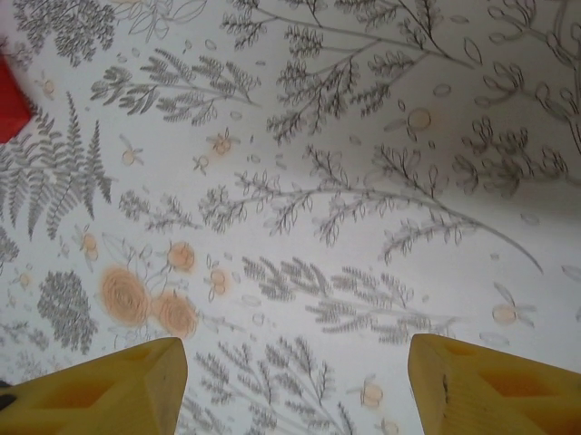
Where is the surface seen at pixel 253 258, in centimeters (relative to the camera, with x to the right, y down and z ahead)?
(-2.1, 2.2, 18.8)

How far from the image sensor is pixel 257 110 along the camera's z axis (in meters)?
0.172

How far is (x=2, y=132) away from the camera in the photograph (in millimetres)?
223

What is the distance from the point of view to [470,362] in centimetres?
7.3

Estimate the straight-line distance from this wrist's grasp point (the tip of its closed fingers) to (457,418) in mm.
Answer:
40

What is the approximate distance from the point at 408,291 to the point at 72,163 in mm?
214

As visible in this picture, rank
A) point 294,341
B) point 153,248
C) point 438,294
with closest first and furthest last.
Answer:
1. point 438,294
2. point 294,341
3. point 153,248

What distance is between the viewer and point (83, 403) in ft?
0.230

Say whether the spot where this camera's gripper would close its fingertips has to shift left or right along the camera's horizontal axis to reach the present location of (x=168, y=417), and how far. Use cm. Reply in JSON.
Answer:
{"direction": "left", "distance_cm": 3.0}

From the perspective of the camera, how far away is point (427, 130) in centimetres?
14.7

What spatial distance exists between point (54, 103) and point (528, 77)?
0.255m

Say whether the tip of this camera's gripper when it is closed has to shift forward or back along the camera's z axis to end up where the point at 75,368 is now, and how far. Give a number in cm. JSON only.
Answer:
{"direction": "back", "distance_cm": 2.0}

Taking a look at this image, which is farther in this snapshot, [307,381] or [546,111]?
[307,381]

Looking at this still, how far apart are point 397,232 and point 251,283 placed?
0.268ft

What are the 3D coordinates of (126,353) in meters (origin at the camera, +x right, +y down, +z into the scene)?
(-0.038, 0.031, 0.081)

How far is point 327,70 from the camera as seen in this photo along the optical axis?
15.7 cm

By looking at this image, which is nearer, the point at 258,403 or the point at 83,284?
the point at 258,403

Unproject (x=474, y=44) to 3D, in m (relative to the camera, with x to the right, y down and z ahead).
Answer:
(0.070, -0.067, 0.135)

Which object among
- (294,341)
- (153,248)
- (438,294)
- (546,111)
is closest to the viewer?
(546,111)

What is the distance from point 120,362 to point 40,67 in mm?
225

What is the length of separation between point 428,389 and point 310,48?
140 mm

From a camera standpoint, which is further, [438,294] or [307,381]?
[307,381]

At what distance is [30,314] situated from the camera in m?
0.268

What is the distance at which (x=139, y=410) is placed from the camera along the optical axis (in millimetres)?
68

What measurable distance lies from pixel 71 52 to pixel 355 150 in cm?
18.0

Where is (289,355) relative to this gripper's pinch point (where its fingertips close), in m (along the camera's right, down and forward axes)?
(-0.003, 0.039, 0.097)

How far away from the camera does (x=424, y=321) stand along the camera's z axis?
0.529 feet
